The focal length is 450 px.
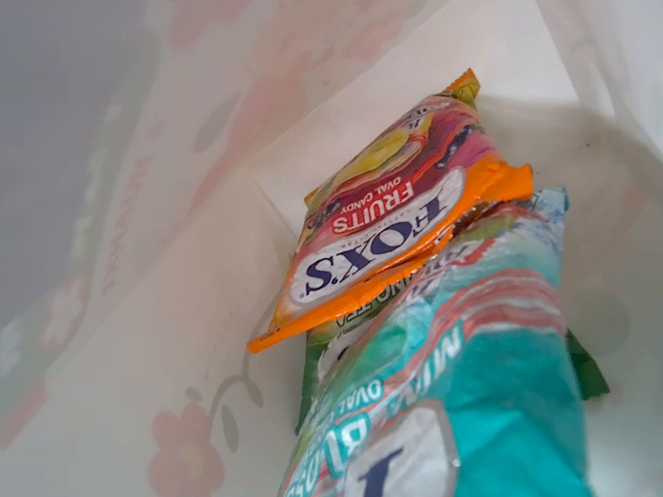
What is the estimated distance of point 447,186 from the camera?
0.631 feet

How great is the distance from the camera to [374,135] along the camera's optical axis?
0.288 metres

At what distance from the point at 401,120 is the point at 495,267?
0.176 metres

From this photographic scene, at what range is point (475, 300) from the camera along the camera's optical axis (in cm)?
10.4

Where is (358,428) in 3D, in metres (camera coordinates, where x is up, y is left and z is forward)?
(-0.039, -0.006, 0.101)

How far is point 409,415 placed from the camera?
0.086 metres

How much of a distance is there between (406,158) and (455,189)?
0.171 feet

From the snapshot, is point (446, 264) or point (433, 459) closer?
point (433, 459)

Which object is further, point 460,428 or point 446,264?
point 446,264

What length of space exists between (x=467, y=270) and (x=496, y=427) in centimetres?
5.0

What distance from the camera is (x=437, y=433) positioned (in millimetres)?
76

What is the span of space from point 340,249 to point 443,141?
70 mm

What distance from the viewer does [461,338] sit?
9.6cm

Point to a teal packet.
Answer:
[476,472]

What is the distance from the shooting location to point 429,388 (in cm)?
8.9

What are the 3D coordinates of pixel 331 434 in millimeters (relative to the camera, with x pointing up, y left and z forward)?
(-42, 0, 106)

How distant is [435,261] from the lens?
0.153 metres
